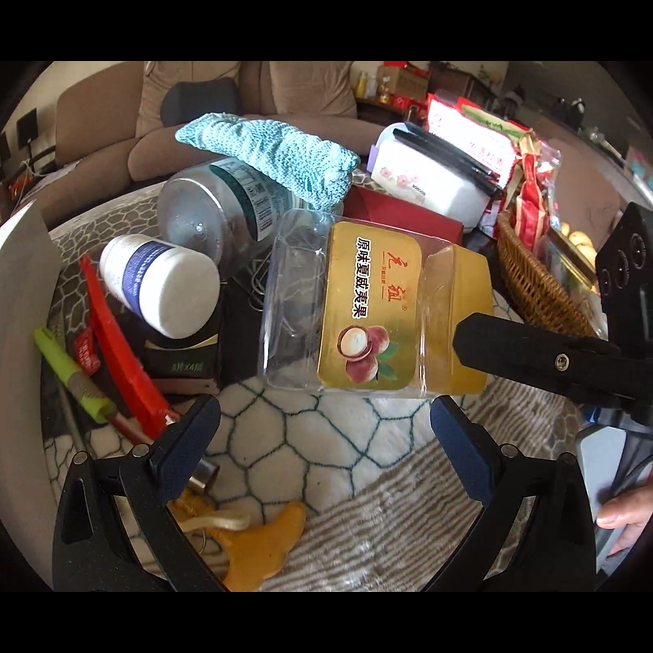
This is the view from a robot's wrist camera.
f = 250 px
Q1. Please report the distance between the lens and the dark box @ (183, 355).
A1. approx. 0.127m

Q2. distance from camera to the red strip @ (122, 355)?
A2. approx. 0.100m

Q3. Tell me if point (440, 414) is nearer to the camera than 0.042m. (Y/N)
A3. N

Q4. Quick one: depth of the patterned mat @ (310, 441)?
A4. approx. 0.137m

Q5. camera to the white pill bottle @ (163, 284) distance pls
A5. approx. 0.100m

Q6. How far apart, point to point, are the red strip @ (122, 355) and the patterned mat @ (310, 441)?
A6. approx. 0.117m

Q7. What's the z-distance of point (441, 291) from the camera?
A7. approx. 0.119m

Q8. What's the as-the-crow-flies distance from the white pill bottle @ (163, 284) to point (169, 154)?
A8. approx. 0.857m

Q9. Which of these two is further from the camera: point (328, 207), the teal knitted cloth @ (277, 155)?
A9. point (328, 207)

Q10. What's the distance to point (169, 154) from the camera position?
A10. approx. 0.580m

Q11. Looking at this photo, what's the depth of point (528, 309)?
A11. approx. 0.231m

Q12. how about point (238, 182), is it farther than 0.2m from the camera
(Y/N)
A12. N

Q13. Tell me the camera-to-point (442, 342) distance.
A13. approx. 0.117m

